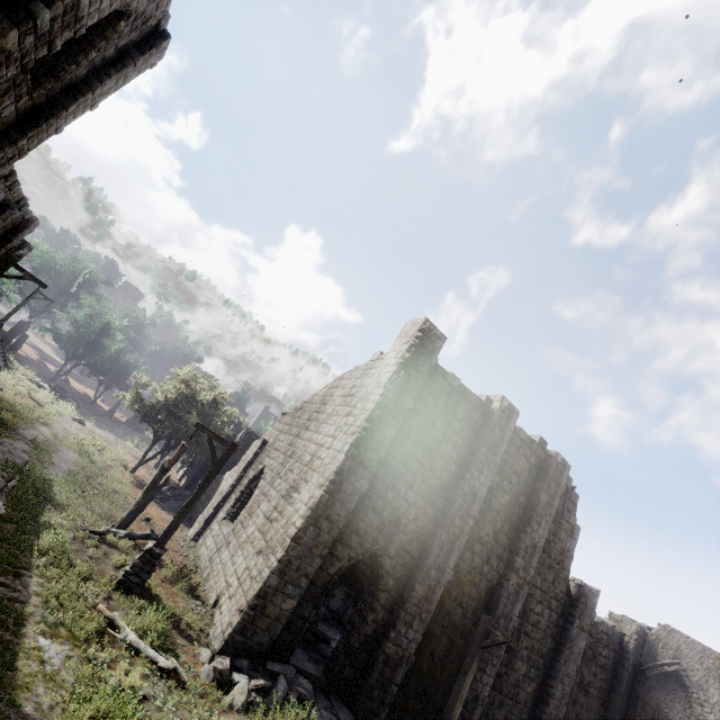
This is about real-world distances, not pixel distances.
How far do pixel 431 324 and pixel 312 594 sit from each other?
33.1ft

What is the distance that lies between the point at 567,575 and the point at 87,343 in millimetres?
45102

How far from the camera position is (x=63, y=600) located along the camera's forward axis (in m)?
7.92

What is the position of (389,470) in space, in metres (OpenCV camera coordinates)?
(1.08, 4.00, 12.99)

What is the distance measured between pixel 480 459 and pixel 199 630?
36.2 ft

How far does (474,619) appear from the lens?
14.2m

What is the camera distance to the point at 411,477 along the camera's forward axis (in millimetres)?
13383

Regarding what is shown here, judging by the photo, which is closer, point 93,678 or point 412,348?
point 93,678

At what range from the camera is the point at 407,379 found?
1320 cm

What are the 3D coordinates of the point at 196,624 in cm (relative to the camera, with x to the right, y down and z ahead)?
(-467, 756, 1027)

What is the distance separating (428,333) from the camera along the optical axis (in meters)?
13.8

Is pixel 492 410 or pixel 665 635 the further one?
pixel 665 635

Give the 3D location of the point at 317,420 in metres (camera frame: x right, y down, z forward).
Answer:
(-1.94, 2.77, 16.56)

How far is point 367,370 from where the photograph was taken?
15.7m

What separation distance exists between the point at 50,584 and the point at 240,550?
6420mm

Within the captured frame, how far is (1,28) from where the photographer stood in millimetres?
5965

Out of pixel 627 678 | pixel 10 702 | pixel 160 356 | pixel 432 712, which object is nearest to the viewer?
pixel 10 702

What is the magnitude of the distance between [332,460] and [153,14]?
14.4 meters

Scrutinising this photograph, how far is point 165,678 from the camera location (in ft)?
25.3

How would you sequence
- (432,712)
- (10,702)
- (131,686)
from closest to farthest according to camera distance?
(10,702) < (131,686) < (432,712)

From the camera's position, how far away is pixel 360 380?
613 inches

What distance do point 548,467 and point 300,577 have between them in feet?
39.1

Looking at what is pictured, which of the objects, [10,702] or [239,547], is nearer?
[10,702]
